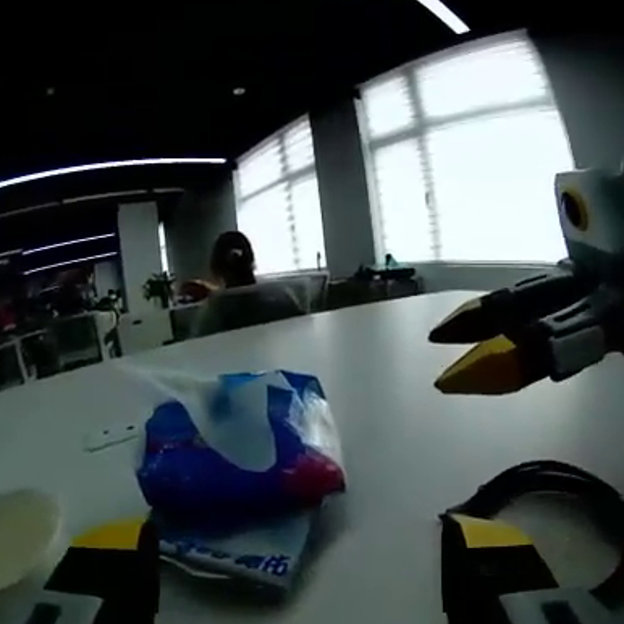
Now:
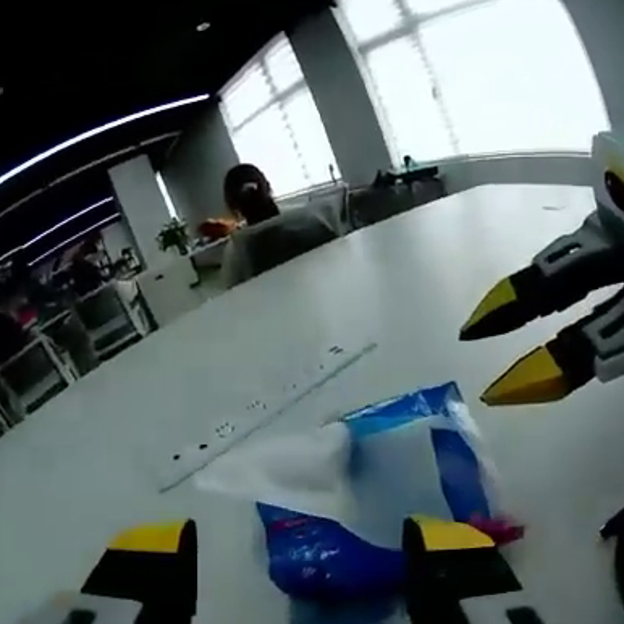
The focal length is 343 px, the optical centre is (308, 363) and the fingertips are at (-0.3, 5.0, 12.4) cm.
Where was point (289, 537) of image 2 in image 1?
[163, 448]
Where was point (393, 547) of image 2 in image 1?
[254, 470]
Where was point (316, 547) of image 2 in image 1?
[183, 460]
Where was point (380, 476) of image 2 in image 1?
[239, 415]
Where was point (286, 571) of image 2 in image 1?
[154, 476]
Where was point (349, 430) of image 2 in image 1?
[225, 384]
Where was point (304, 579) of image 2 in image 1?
[168, 486]
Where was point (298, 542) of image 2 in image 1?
[169, 453]
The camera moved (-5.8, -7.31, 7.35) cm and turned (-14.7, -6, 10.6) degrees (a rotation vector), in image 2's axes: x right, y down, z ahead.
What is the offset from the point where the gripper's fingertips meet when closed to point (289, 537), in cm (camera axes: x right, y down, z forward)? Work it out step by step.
In image 1: (163, 448)
Lens distortion: large, but it mostly cancels out here
Without the rotation = (163, 448) rotated by (14.7, 6, -10.6) degrees = (217, 377)
Parallax in y = 377 - 537 = -160 px
Pixels from centre = 377 - 363 = 14 px
Depth = (focal length * move down - pixels from centre * move ahead) / parallax = (343 * (-7.31) - 14 * 7.35) / (-160) = (-2507.33 - 102.9) / (-160) = -2610.23 / (-160) = 16.3 cm
Right of the camera ≈ -1.0 cm
Down from the camera ≈ 9.1 cm
Offset = (right, down, depth) - fingertips = (-1.0, 9.1, 16.3) - (-0.3, 5.0, 12.4) = (-0.7, 4.1, 3.9) cm
Would closing now pinch that exact spot? no
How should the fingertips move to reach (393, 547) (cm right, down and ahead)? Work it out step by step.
In image 1: (254, 470)
Lens distortion: too large to triangulate
Depth by eye ≈ 14.0 cm
Right of the camera ≈ 4.0 cm
Down from the camera ≈ 8.6 cm
Offset = (right, down, depth) - fingertips = (4.0, 8.6, 14.0) - (-0.3, 5.0, 12.4) = (4.3, 3.6, 1.6) cm
Would closing now pinch that exact spot? no
